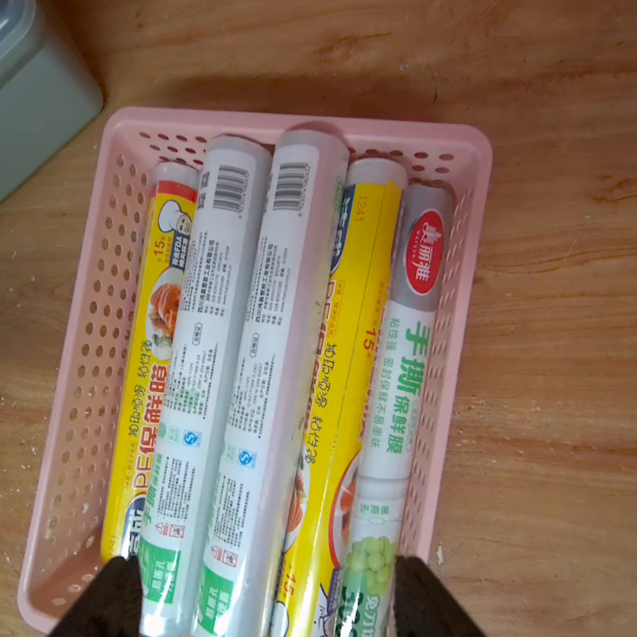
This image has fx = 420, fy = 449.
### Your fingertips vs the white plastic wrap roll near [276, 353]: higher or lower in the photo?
lower

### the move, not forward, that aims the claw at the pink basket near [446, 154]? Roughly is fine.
10 cm to the right and 7 cm up

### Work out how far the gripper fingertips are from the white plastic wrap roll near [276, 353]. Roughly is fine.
16 cm

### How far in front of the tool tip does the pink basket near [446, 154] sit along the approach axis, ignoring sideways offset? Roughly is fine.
22 cm

